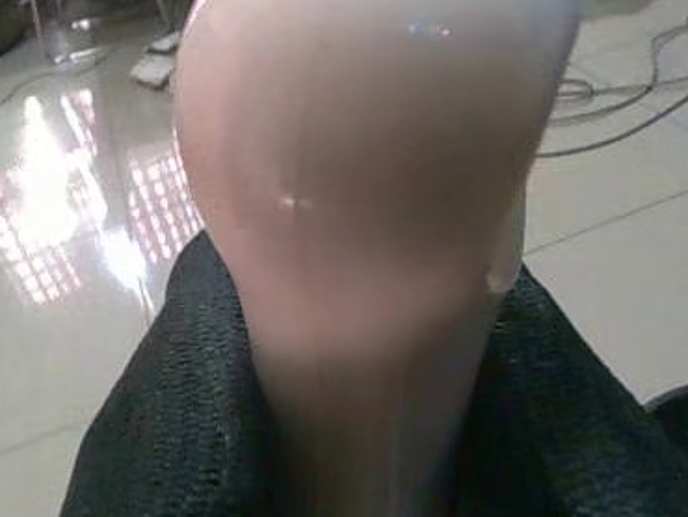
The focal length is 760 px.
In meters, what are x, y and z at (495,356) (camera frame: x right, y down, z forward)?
(0.014, 0.009, 0.072)

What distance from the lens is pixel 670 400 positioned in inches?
24.43

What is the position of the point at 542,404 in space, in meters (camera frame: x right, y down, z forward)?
(0.017, 0.012, 0.067)

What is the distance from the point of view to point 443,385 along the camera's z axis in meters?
0.06

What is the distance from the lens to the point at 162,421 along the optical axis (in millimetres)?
61

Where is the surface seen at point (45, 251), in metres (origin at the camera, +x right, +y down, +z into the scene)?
(-0.560, -0.011, 1.378)

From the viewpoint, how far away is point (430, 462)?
7.0 centimetres

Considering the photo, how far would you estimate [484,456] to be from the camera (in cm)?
7.1

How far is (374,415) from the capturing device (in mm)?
62

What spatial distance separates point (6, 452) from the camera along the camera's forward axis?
1025 mm

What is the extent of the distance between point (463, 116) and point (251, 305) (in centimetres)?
2.3

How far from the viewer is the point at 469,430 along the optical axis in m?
0.07

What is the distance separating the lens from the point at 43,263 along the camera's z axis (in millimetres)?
1352
